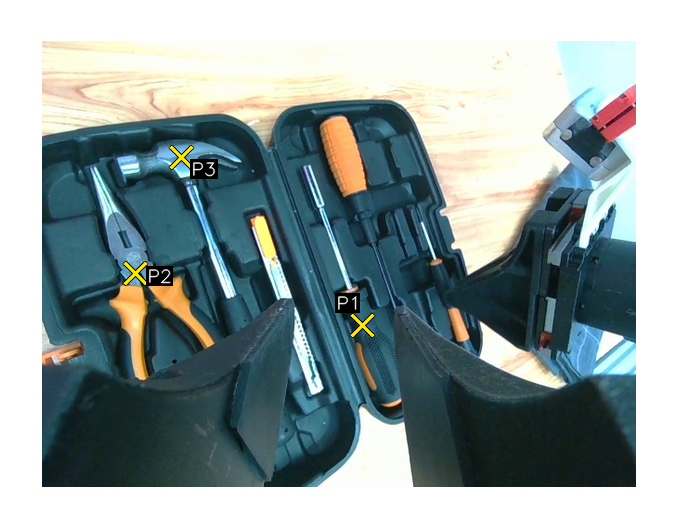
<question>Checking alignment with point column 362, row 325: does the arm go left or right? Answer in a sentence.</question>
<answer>Relative to my fingers, point column 362, row 325 is on my right.</answer>
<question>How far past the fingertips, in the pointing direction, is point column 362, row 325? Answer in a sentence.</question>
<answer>Measured along the approach axis, the fingertips are short of point column 362, row 325 by 0.061 metres.</answer>
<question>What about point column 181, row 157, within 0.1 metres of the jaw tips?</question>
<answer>No.</answer>
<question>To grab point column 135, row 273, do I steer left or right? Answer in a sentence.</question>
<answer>To grasp point column 135, row 273, the jaws have to slide left.</answer>
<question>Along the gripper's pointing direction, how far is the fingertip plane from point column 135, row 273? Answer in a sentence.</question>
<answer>Along where the gripper points, the separation between its tips and point column 135, row 273 is 0.046 metres.</answer>
